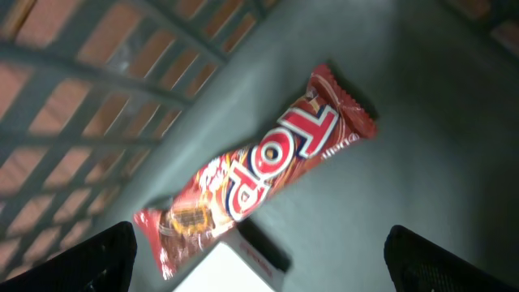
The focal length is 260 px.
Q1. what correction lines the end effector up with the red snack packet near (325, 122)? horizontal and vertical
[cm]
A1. Right by 3.7 cm, up by 1.9 cm.

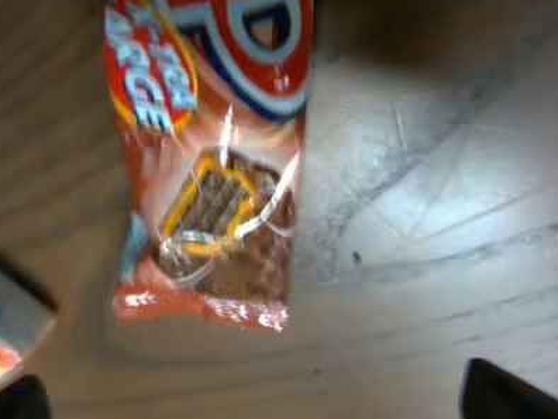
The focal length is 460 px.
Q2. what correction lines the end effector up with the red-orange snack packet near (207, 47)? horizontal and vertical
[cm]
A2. Left by 0.7 cm, up by 6.8 cm.

